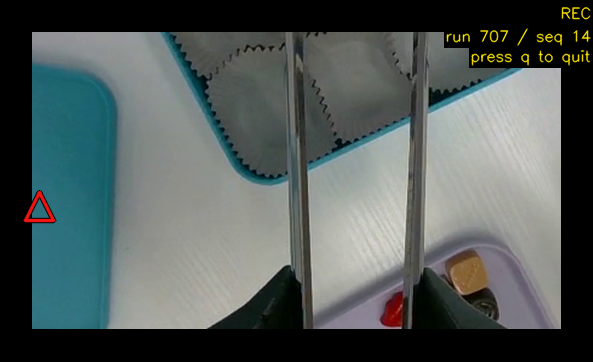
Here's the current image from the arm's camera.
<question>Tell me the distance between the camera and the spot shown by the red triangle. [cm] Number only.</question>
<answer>30.2</answer>
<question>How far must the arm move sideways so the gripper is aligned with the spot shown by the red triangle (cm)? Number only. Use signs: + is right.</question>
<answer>-20.6</answer>
